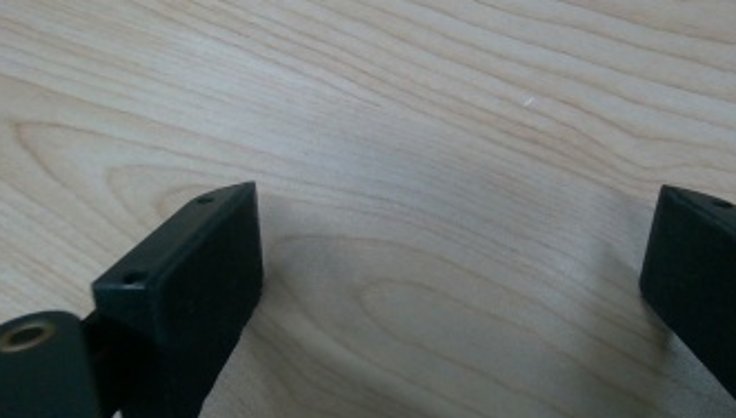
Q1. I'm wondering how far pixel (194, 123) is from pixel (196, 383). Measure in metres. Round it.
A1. 0.07 m

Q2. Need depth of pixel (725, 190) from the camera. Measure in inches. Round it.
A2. 4 in

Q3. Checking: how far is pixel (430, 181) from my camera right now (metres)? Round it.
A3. 0.11 m

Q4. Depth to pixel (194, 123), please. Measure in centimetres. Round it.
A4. 12 cm

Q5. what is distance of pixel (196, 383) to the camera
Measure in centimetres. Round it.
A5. 7 cm

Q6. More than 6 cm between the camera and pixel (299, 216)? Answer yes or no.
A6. yes

